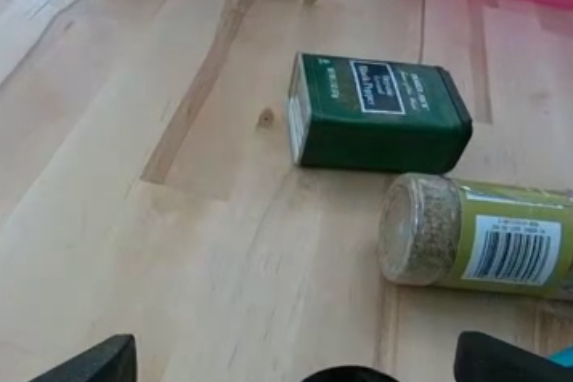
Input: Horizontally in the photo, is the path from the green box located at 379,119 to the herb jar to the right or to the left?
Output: Right.
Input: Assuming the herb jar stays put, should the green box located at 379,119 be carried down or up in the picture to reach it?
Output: Down.
